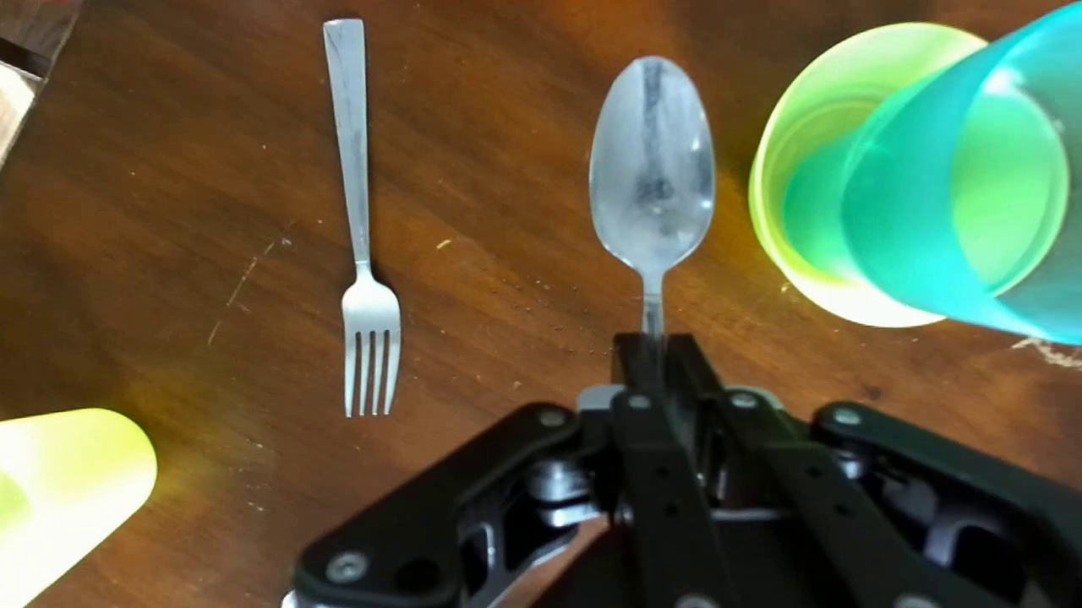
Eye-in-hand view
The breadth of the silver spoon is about 34mm.
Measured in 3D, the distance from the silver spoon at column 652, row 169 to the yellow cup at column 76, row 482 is 262mm.
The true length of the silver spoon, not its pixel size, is 76mm.
